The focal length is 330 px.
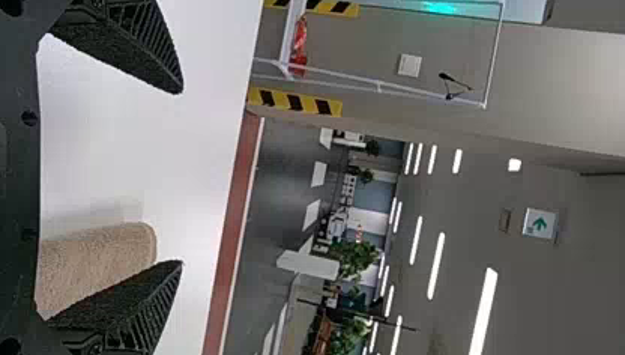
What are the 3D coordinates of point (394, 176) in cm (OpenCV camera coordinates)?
(353.1, -3.2, 1404.2)

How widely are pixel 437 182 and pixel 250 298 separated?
5166 mm

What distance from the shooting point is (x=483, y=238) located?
4.225 metres

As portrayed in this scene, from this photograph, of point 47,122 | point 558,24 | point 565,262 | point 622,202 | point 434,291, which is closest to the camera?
point 47,122

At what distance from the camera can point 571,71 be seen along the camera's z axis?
1809 mm

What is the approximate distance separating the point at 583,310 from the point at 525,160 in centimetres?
110.4

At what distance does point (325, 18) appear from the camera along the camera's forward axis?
6.710ft

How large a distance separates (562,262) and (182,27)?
3163 mm

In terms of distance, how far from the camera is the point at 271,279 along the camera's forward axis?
15.237 ft

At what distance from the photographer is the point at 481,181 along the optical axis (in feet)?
15.318

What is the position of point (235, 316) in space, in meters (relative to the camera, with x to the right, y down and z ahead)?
(-0.810, 1.458, 3.403)

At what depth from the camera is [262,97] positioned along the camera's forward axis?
83.40 inches

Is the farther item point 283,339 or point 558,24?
point 283,339

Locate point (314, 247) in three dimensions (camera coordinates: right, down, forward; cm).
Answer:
(6.2, 188.7, 880.3)

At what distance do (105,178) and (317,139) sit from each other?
20.361ft

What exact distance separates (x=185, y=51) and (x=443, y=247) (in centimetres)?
627.0

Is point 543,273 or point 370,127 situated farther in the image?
point 543,273

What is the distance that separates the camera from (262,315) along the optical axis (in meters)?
4.480

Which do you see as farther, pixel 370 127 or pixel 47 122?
pixel 370 127

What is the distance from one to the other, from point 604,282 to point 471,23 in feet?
6.143

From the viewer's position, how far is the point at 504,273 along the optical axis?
3.454 meters

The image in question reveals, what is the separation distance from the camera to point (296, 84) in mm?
2051

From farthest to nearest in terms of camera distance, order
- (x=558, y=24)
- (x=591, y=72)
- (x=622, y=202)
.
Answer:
(x=558, y=24) > (x=622, y=202) > (x=591, y=72)
